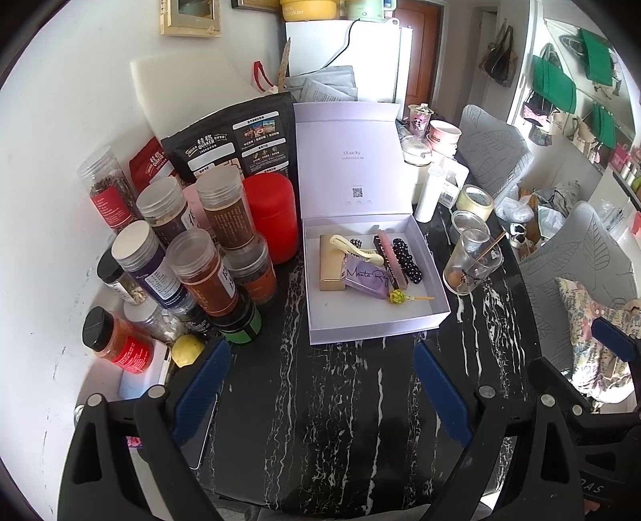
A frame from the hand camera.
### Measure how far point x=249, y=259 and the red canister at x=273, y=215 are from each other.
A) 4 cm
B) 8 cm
B) 8 cm

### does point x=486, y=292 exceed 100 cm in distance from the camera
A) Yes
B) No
B) No

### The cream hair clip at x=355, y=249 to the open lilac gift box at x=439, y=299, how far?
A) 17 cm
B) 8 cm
A) 17 cm

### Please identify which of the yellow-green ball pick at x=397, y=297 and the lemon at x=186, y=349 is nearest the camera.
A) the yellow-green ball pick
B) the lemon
B) the lemon

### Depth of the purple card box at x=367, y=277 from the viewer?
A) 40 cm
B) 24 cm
A) 40 cm

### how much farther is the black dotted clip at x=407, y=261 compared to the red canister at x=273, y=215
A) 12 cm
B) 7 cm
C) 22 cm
B) 7 cm

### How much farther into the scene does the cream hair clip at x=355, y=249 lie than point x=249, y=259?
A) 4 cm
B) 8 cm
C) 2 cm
B) 8 cm

